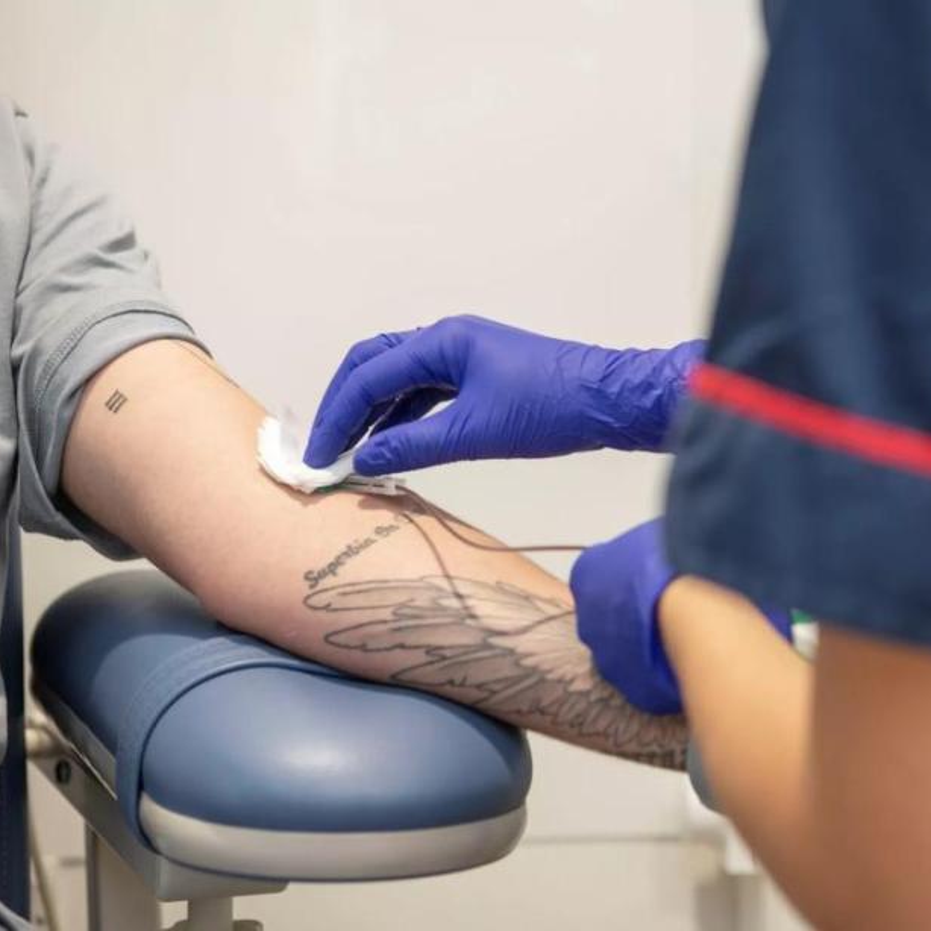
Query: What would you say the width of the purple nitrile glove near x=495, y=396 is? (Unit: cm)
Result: The purple nitrile glove near x=495, y=396: about 8.7 cm.
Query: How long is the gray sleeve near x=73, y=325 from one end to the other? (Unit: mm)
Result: Probably 228 mm.
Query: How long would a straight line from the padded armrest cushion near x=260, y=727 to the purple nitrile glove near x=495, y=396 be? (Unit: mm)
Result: Just about 290 mm.
